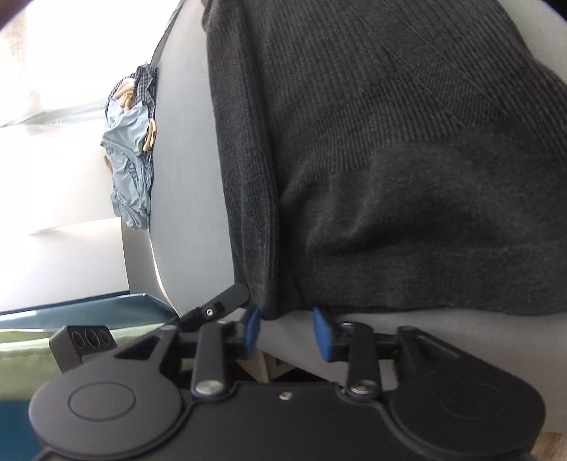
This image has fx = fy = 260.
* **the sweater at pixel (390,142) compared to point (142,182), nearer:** The sweater at pixel (390,142)
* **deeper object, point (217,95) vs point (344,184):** Point (217,95)
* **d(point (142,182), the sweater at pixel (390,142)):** 0.767 m
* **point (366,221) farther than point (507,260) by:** 0.044 m
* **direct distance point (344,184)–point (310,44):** 0.089 m
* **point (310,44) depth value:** 0.121 m
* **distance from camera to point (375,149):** 0.107 m
